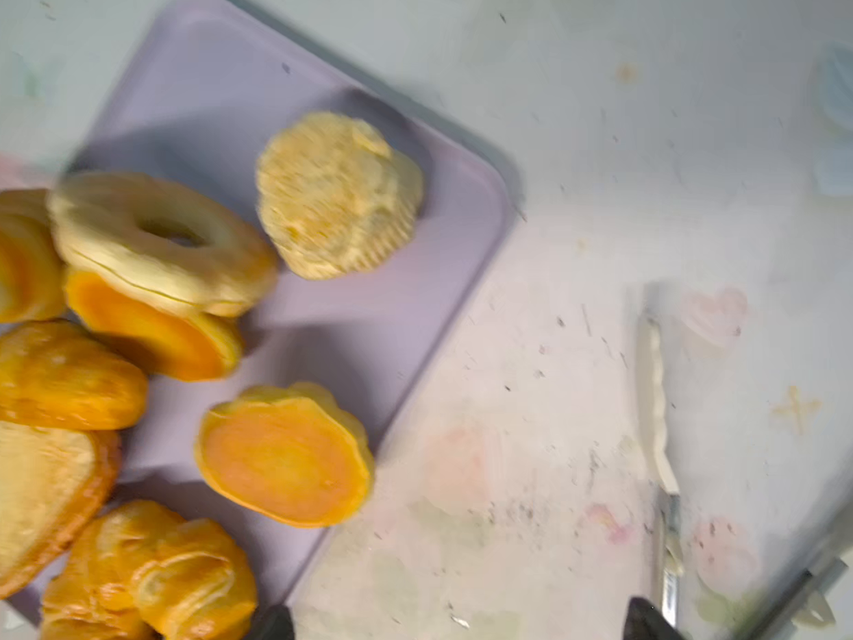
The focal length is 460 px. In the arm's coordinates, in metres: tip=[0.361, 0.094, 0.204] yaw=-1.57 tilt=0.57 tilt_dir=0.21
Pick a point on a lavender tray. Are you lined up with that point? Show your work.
Lavender tray: pixel (223, 80)
Where the gripper would land: (487, 478)
Offset right in the image ≈ -0.172 m
Offset up in the image ≈ 0.243 m
Image right, in the arm's axes = (cos(yaw), sin(yaw)) = (cos(-1.57), sin(-1.57)) = (0.001, -1.000)
Image up, in the arm's axes = (-sin(yaw), cos(yaw)) = (1.000, 0.001)
Move = offset right × image right + offset up × image up = -0.172 × (0.001, -1.000) + 0.243 × (1.000, 0.001) = (0.243, 0.172) m
Goal = tip + move = (0.361, 0.094) + (0.243, 0.172) = (0.604, 0.266) m
Distance to move = √(0.243² + 0.172²) = 0.298 m
Lined up (within 0.02 m)? 0.298 ≥ 0.02, so no
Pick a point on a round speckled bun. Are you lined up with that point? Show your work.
Round speckled bun: pixel (337, 183)
Where the gripper would land: (487, 478)
Offset right in the image ≈ -0.074 m
Offset up in the image ≈ 0.150 m
Image right, in the arm's axes = (cos(yaw), sin(yaw)) = (cos(-1.57), sin(-1.57)) = (0.001, -1.000)
Image up, in the arm's axes = (-sin(yaw), cos(yaw)) = (1.000, 0.001)
Move = offset right × image right + offset up × image up = -0.074 × (0.001, -1.000) + 0.150 × (1.000, 0.001) = (0.150, 0.074) m
Goal = tip + move = (0.361, 0.094) + (0.150, 0.074) = (0.511, 0.168) m
Distance to move = √(0.150² + 0.074²) = 0.167 m
Lined up (within 0.02 m)? 0.167 ≥ 0.02, so no
